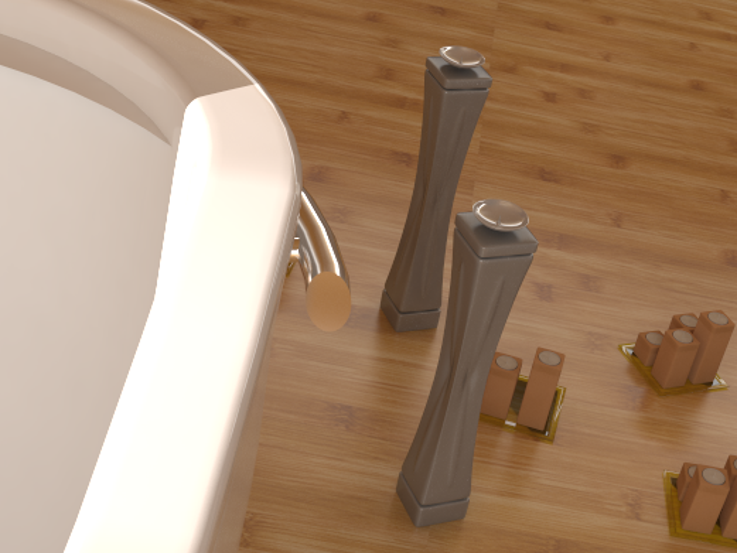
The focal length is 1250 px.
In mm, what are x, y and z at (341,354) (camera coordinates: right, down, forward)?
(-42, 124, 1996)

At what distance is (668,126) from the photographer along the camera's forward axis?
9.51 ft

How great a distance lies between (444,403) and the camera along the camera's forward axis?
63.5 inches

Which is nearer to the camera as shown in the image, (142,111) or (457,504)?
(142,111)

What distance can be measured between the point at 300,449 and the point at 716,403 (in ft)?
2.33

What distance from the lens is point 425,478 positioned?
65.5 inches

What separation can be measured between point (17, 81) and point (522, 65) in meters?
1.92

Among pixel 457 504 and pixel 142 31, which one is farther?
pixel 457 504

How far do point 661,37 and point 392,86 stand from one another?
3.06ft

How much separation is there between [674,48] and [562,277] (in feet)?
4.20

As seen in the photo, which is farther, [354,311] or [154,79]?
[354,311]

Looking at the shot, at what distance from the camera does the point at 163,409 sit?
880 millimetres

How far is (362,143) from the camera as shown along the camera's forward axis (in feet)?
8.51

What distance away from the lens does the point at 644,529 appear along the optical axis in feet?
5.77

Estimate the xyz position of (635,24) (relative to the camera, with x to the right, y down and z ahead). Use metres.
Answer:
(0.73, -0.69, 3.41)

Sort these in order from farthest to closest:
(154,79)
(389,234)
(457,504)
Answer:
(389,234)
(457,504)
(154,79)

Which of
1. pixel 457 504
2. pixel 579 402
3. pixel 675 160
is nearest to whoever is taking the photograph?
pixel 457 504

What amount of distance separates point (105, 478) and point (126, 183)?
0.48 m

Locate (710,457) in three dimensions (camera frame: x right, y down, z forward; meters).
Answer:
(0.53, 0.28, 1.92)

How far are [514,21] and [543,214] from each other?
98cm

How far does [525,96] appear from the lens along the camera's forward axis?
291cm

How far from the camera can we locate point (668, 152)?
2787 mm

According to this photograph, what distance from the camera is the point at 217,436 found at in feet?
2.86
